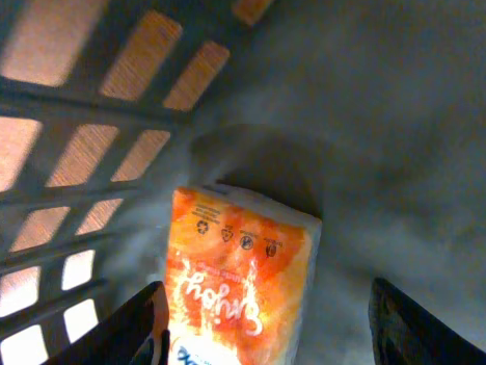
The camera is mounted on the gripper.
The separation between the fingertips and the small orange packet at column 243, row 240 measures 0.9 inches.
